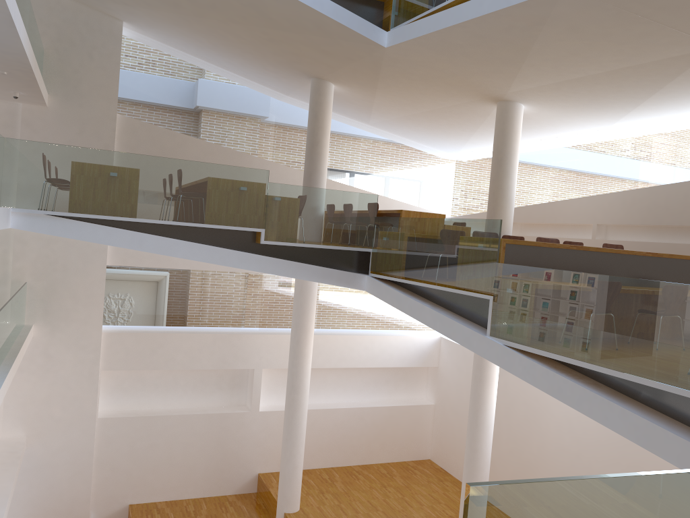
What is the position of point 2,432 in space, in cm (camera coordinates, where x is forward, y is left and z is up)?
(1066, 611, -308)

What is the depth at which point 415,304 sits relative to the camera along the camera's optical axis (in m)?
7.38

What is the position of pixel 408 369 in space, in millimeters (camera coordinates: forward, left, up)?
(14500, -1545, -2690)

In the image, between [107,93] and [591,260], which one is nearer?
[591,260]

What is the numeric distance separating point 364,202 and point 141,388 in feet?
21.9

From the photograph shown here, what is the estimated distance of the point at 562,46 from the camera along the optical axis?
6.94 metres

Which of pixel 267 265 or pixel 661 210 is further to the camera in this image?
pixel 661 210

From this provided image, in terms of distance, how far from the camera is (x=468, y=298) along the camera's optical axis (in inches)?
272

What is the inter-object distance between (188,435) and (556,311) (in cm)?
890

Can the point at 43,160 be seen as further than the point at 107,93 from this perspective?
No

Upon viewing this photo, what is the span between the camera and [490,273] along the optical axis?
6.26 m

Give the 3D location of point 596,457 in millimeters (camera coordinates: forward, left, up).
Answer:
(9818, -4135, -3260)

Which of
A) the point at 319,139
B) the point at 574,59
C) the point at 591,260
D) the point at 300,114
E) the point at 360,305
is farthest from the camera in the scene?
the point at 360,305

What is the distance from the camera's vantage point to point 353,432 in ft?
44.4

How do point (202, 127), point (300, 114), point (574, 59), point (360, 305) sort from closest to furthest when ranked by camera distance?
1. point (574, 59)
2. point (202, 127)
3. point (300, 114)
4. point (360, 305)

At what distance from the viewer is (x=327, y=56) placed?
944 centimetres

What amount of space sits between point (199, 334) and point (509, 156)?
6.86m

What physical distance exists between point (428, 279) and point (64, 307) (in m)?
7.18

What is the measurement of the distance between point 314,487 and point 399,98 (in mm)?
7885

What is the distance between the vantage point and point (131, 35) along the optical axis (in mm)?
11389

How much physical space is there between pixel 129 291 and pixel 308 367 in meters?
3.87

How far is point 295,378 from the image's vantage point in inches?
431

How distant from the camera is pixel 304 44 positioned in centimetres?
922
